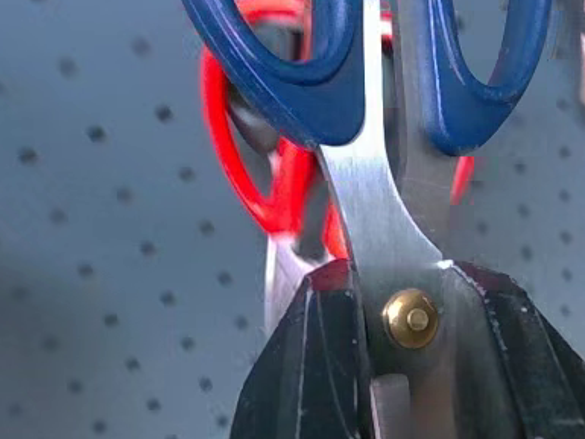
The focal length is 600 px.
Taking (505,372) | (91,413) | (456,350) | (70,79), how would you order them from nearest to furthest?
(505,372) → (456,350) → (70,79) → (91,413)

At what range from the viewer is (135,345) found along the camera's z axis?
0.944 feet

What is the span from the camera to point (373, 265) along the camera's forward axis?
0.094m

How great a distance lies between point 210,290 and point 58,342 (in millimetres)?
70

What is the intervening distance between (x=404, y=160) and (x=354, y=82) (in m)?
0.015

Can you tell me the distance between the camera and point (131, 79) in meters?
0.243

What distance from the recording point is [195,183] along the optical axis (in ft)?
0.862

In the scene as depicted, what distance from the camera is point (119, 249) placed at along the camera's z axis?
268 mm

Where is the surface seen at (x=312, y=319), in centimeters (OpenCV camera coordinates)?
(0.3, 1.3, 7.9)

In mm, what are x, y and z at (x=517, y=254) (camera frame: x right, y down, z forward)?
(123, 19, 319)

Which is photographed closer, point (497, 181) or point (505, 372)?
point (505, 372)

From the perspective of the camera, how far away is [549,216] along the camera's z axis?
0.317 m

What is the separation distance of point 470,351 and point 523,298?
0.035 feet

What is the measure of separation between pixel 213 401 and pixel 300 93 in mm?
255

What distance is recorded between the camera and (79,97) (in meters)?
0.242

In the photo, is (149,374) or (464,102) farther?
(149,374)

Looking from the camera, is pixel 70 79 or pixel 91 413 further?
pixel 91 413

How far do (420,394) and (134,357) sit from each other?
0.723ft

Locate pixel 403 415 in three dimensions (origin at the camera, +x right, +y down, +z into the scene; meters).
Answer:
(0.018, 0.031, 0.094)

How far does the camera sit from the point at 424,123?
0.098 meters

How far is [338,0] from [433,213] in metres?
0.037

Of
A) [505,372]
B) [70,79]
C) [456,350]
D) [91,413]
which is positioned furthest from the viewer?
[91,413]

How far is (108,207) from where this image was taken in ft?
0.852
